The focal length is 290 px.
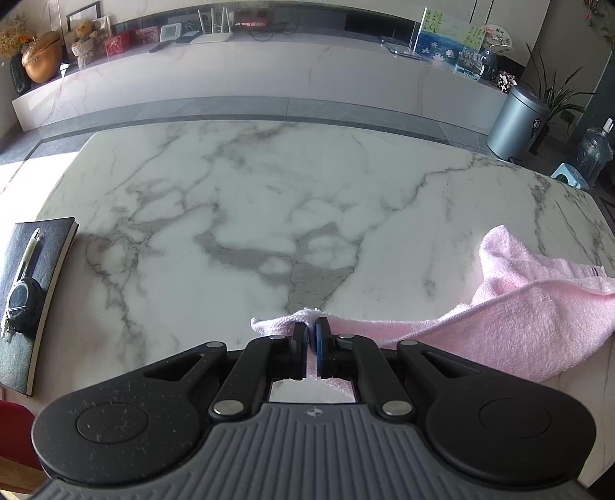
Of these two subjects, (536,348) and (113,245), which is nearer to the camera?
(536,348)

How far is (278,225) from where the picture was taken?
28.9 cm

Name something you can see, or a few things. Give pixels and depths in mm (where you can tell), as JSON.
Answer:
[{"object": "pen", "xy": [29, 250]}, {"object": "dark notebook", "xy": [54, 259]}, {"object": "marble table", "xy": [231, 200], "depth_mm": 303}]

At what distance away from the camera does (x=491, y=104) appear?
1.153 meters

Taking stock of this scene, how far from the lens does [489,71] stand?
3.619ft

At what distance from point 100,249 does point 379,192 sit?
0.330 m

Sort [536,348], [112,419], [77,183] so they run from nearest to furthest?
[112,419]
[536,348]
[77,183]

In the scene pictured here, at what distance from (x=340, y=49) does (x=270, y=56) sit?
312 mm

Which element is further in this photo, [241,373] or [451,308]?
[451,308]

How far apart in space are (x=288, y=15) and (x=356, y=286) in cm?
148.3

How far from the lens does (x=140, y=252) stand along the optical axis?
0.253 metres

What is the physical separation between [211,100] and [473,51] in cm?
139.6

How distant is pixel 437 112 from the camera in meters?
1.259

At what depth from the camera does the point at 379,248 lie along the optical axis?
285mm

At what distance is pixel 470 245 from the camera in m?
0.303

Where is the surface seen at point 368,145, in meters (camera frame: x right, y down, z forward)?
(0.080, -0.160, 0.390)

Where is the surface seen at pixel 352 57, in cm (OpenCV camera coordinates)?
(17.6, -88.9, 105.7)

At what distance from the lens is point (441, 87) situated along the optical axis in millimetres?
1137
